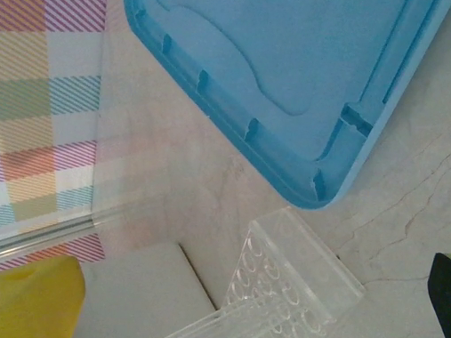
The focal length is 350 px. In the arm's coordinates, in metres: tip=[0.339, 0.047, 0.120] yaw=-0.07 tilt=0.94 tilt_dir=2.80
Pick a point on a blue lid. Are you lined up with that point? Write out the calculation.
Blue lid: pixel (293, 30)
Going straight down, the gripper lands at: (448, 182)
Error right in the image ~ -0.092 m
Error up in the image ~ 0.071 m
Image right, in the arm's axes = (cos(yaw), sin(yaw)) = (cos(-0.07), sin(-0.07)) = (0.998, -0.070)
Image up, in the arm's axes = (-sin(yaw), cos(yaw)) = (0.070, 0.998)
Move = error right * image right + error up * image up = -0.092 * (0.998, -0.070) + 0.071 * (0.070, 0.998) = (-0.087, 0.077) m
New position = tip + move = (0.339, 0.047) + (-0.087, 0.077) = (0.252, 0.124) m
Length of the move = sqrt((-0.087)**2 + 0.077**2) = 0.116 m
Lined up (within 0.02 m)? 0.116 >= 0.02, so no
